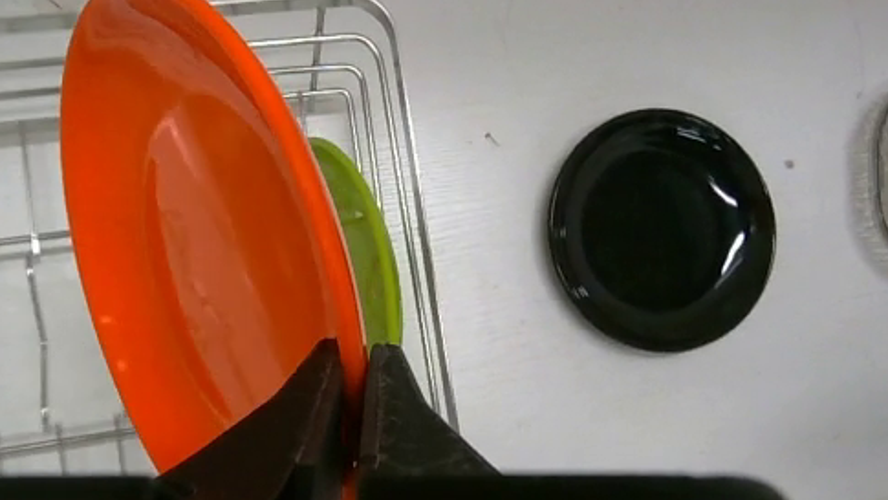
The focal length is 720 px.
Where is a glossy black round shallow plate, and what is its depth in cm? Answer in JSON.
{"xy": [661, 211], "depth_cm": 45.2}
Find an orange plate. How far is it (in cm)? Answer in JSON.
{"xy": [213, 266], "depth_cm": 21.2}
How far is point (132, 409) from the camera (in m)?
0.233
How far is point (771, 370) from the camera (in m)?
0.463
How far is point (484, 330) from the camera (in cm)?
43.7
